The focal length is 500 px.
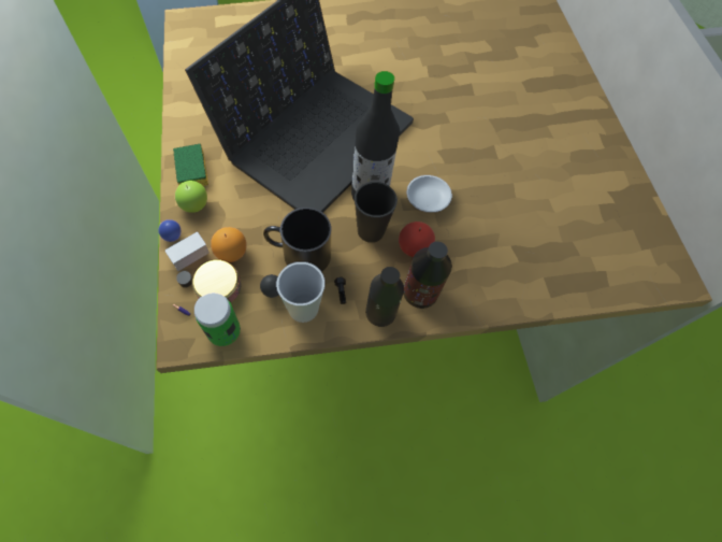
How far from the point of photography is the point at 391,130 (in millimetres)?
838

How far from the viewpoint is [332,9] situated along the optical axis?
4.217ft

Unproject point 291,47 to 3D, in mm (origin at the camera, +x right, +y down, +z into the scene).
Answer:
(-148, -469, 1035)

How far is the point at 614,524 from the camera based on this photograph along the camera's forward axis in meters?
1.561

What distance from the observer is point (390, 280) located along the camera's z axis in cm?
77.2

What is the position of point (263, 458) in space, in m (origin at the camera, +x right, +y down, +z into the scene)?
(-0.314, 0.599, 1.566)

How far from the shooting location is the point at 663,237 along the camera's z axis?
3.366 ft

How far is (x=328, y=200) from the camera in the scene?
100.4cm

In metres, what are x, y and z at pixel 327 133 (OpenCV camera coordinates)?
(-0.076, -0.299, 1.080)

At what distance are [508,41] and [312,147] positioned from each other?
0.591 metres

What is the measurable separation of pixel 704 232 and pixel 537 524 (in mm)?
1016

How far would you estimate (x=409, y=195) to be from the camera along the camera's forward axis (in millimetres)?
1020

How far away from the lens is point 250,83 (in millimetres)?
990

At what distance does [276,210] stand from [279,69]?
0.992 feet

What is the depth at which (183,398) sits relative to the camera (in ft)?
5.349

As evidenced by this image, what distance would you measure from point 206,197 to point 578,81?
2.950ft

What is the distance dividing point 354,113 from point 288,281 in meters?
0.463

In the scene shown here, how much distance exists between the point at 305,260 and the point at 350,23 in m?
0.725
